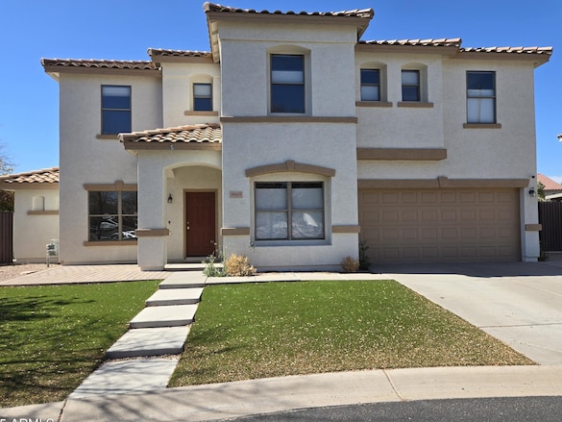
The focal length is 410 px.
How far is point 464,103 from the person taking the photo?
13.6 m

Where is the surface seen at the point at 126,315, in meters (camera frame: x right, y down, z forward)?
(-2.75, 1.87, 7.27)

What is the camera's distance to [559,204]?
17479 millimetres

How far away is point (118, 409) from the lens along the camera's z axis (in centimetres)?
387

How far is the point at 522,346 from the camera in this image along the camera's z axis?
5501 mm

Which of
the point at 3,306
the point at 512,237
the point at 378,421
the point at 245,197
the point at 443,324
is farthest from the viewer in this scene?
the point at 512,237

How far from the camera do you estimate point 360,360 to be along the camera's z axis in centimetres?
497

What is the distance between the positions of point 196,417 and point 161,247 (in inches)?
346

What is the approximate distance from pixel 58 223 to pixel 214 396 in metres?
13.6

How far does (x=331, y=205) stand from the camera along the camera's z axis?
11.9 meters

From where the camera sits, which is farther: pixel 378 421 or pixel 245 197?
pixel 245 197

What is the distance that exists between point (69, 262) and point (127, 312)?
8.15 m

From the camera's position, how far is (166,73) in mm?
14378

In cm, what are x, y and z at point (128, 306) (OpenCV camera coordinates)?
(-298, 186, 796)

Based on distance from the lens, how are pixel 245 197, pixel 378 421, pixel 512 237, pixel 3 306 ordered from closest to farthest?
pixel 378 421 → pixel 3 306 → pixel 245 197 → pixel 512 237

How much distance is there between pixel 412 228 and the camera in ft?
44.1

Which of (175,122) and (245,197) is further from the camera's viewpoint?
(175,122)

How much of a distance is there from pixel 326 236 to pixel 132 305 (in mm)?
6005

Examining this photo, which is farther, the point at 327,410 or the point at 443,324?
the point at 443,324

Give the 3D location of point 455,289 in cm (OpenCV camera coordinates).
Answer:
(388, 175, 903)

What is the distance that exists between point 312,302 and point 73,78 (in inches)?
470

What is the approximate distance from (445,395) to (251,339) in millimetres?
2677

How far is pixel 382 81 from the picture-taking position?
1323cm
